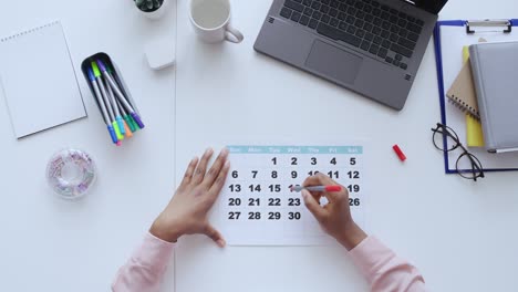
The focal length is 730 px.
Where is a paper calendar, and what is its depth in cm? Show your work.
Position in the image: (272, 195)
Edge pixels: (215, 216), (364, 165)
Size in pixels = sqrt((364 - 215)**2 + (216 - 165)**2) = 157 px
Real size ~ 31.7 cm
Depth = focal length * real size / size in pixels = 730 * 31.7 / 157 = 147.4 cm
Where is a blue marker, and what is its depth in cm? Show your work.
Position in the image: (103, 107)
Edge pixels: (89, 68), (117, 145)
Size in pixels = sqrt((117 - 89)**2 + (145 - 68)**2) = 82 px
Real size ~ 16.2 cm
Depth = focal length * real size / size in pixels = 730 * 16.2 / 82 = 144.2 cm
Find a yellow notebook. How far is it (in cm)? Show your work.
Position in the image: (472, 121)
Edge pixels: (464, 47), (475, 146)
Size in pixels = sqrt((475 - 464)**2 + (146 - 47)**2) = 100 px
Real size ~ 20.3 cm
Depth = focal length * real size / size in pixels = 730 * 20.3 / 100 = 148.2 cm
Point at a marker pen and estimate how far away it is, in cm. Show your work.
Position in the image: (106, 101)
Edge pixels: (92, 62), (121, 139)
Size in pixels = sqrt((121 - 92)**2 + (139 - 62)**2) = 82 px
Real size ~ 16.3 cm
Depth = focal length * real size / size in pixels = 730 * 16.3 / 82 = 145.1 cm
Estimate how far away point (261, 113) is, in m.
1.49
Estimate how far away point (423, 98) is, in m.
1.50
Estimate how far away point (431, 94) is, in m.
1.50
